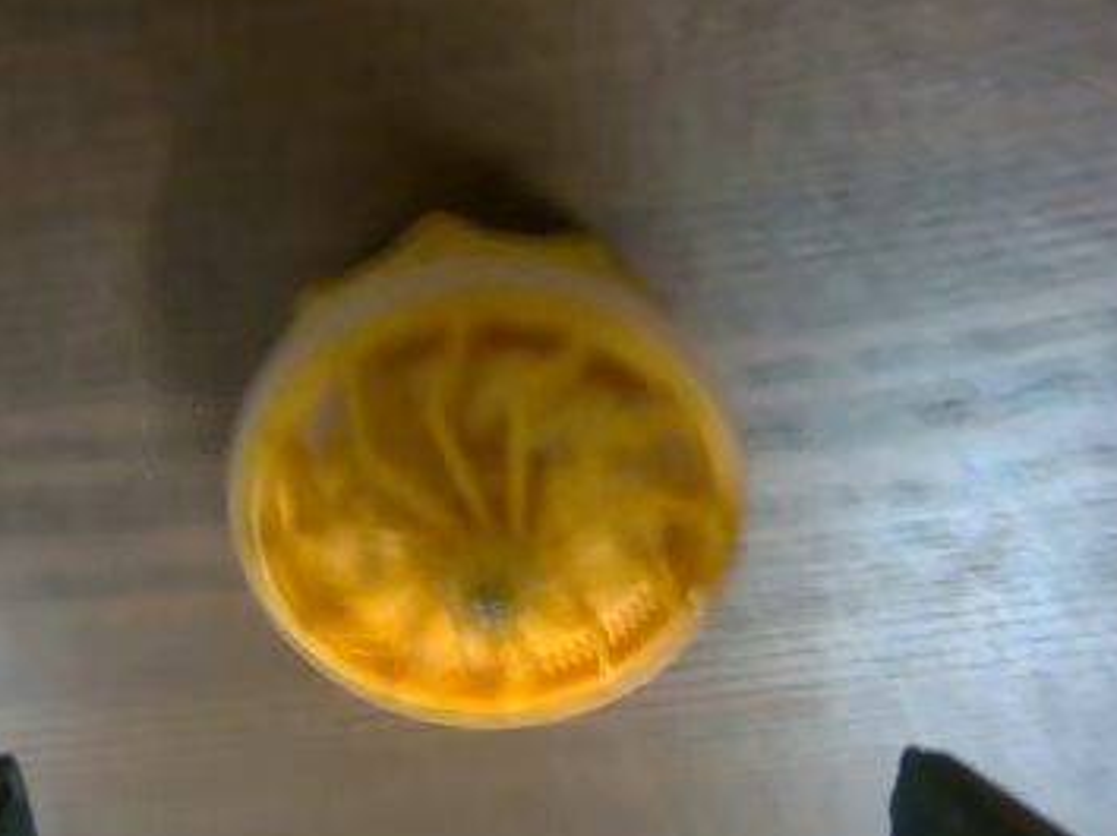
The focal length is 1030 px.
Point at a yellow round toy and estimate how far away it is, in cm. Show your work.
Pixel: (484, 468)
Edge pixels: (279, 627), (680, 348)
Size in the image = √((680 − 279)² + (627 − 348)²) = 489 px
Physical size ≈ 4.9 cm
Distance from the camera = focal length × physical size / size in the image = 1030 × 4.9 / 489 = 10.3 cm
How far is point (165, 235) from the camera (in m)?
0.115
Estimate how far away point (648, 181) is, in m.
0.110
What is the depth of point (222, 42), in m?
0.105
